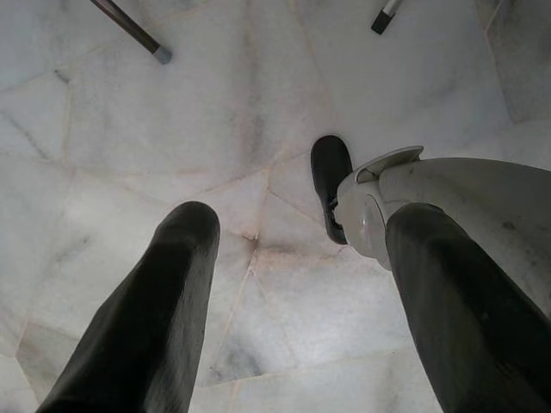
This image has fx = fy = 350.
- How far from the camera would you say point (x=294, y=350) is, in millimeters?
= 645
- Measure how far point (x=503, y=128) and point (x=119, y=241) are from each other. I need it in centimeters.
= 71
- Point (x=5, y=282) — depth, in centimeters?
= 65
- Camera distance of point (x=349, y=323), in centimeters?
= 63
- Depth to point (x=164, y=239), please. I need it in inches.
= 3
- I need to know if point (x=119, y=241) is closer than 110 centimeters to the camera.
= yes
